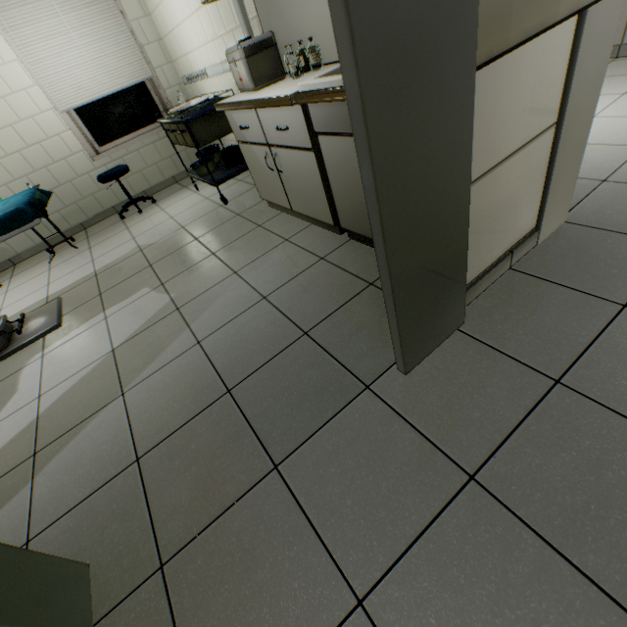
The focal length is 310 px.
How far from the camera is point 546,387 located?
3.83 feet

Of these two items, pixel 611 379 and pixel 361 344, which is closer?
pixel 611 379

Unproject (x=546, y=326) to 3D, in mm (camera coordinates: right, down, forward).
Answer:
(997, 57, 1343)

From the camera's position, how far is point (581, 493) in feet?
3.03

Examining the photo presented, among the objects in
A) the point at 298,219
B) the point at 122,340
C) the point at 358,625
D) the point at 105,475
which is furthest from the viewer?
the point at 298,219

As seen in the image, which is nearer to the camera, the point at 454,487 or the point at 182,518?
the point at 454,487

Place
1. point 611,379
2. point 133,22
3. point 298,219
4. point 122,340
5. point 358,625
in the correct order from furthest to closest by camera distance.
point 133,22 → point 298,219 → point 122,340 → point 611,379 → point 358,625

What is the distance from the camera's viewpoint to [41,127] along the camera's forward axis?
12.9 ft

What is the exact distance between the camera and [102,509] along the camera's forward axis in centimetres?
133

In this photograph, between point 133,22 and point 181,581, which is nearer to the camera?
point 181,581

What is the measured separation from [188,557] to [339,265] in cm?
167

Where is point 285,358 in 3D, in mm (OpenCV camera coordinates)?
(-147, 234, 1648)

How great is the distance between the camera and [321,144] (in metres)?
1.85

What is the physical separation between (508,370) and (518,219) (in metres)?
0.76

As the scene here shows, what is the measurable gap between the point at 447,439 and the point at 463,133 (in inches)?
39.6

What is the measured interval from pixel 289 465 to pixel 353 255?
55.1 inches

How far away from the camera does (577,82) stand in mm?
1234

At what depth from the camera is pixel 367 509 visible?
105 centimetres

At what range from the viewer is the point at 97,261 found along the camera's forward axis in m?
3.52

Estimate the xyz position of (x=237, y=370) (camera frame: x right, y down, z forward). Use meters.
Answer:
(-0.41, 0.31, 1.68)

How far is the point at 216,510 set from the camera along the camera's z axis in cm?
119

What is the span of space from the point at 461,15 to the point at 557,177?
1114 mm

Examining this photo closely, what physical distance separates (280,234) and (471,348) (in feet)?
6.00
